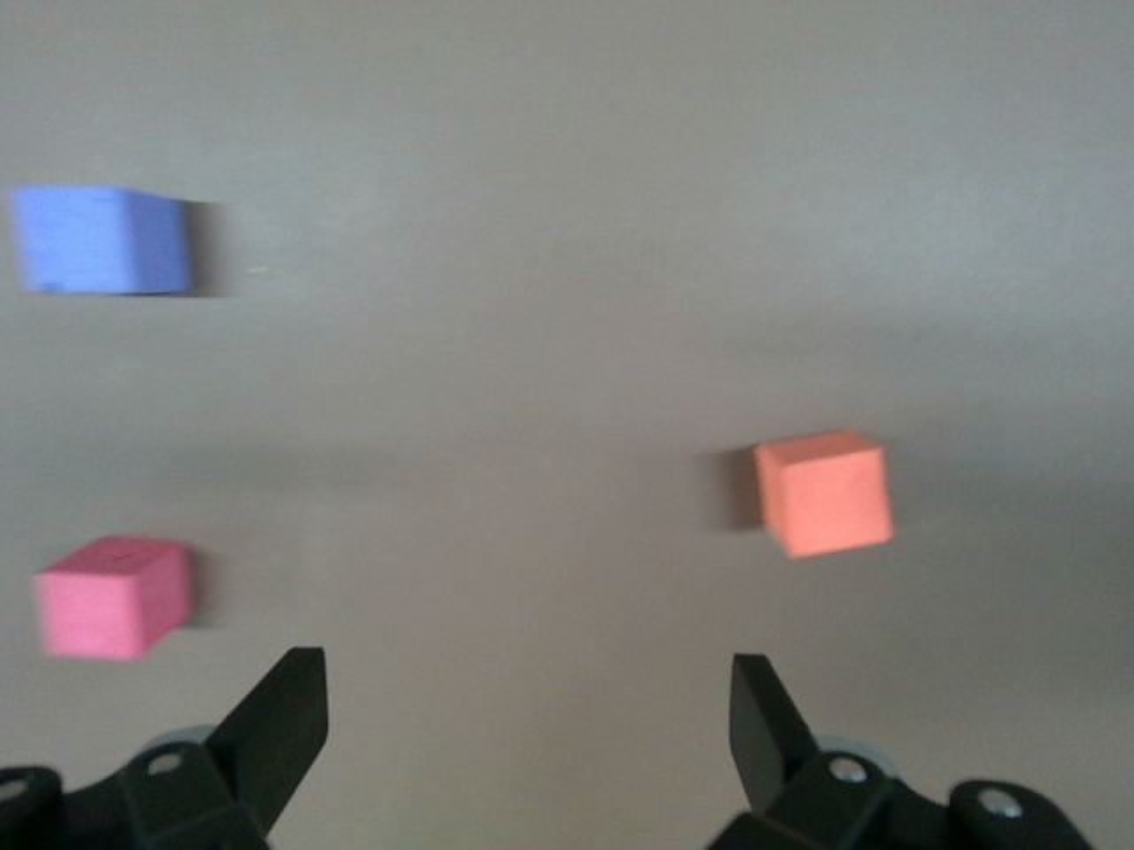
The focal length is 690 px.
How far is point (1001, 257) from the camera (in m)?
0.44
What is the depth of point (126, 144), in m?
0.43
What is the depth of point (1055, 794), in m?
0.53
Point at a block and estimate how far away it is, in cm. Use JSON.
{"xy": [116, 594], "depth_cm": 43.8}
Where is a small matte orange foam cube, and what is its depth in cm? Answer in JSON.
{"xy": [824, 500], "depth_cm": 41.7}
